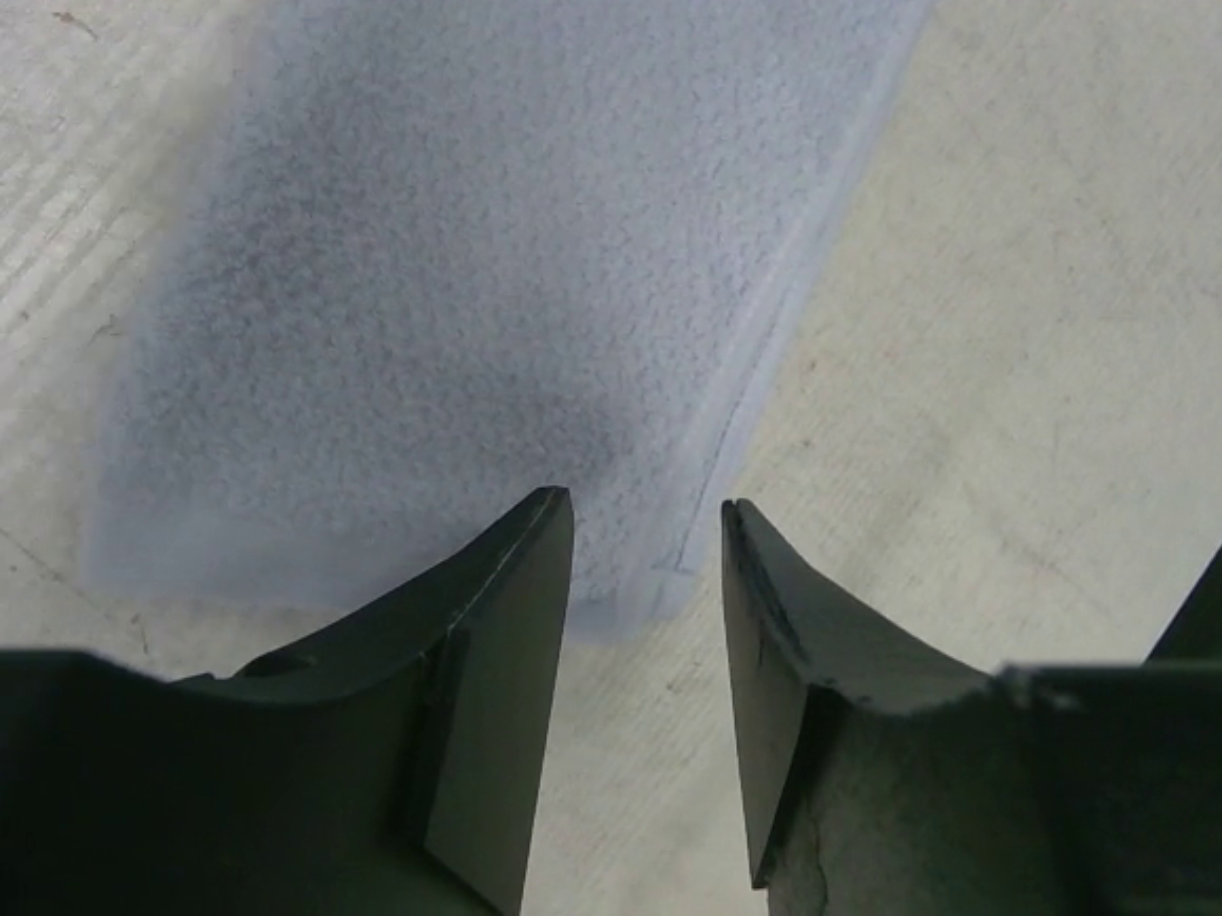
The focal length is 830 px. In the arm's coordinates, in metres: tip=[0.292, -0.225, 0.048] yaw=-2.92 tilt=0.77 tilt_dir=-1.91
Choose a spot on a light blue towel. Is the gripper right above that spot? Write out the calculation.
Light blue towel: at (499, 245)
Spot straight below the gripper: (574, 459)
Error right in the picture ≈ -0.015 m
Error up in the picture ≈ 0.045 m
Picture right, in the arm's axes = (cos(yaw), sin(yaw)) = (cos(-2.92), sin(-2.92)) = (-0.976, -0.220)
Picture up, in the arm's axes = (-sin(yaw), cos(yaw)) = (0.220, -0.976)
Move = error right · picture right + error up · picture up = -0.015 · (-0.976, -0.220) + 0.045 · (0.220, -0.976) = (0.025, -0.041) m
New position = tip + move = (0.292, -0.225) + (0.025, -0.041) = (0.317, -0.266) m
Distance to move = √(0.025² + (-0.041)²) = 0.048 m
Lined up (within 0.02 m)? 0.048 ≥ 0.02, so no
